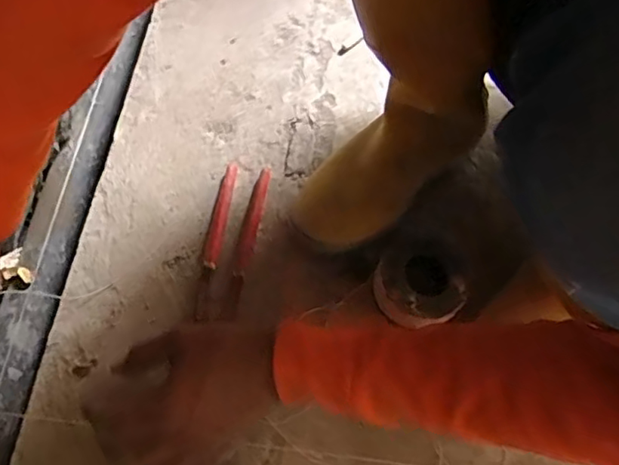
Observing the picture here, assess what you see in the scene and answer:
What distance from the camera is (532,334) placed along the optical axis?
0.385 metres

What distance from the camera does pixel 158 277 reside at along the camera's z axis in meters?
0.568

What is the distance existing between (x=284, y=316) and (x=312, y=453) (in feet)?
0.417

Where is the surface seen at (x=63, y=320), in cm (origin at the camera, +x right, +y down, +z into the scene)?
(-23.0, 8.2, 53.3)

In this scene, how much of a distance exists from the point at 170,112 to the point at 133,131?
0.047m

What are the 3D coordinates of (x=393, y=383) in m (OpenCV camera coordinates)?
(0.056, 0.100, 0.378)

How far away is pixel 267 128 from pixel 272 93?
49 mm

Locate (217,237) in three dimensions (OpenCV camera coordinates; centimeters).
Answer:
(-9.4, 0.5, 58.2)

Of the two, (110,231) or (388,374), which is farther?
(110,231)

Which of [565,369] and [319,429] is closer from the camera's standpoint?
[565,369]

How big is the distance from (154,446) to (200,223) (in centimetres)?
25.0

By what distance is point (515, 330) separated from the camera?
0.393 m

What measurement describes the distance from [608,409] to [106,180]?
0.495 meters

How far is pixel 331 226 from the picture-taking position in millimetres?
547

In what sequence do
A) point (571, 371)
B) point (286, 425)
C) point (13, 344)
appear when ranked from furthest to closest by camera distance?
point (13, 344) > point (286, 425) > point (571, 371)

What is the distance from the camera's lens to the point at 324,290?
0.568 metres

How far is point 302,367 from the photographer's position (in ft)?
1.307

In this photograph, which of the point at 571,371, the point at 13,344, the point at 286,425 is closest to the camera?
the point at 571,371

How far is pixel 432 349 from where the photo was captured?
39.1 centimetres

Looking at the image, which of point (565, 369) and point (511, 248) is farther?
point (511, 248)

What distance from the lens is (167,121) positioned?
2.081 feet

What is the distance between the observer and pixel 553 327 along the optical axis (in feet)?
1.262

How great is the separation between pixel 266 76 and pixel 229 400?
0.395 m
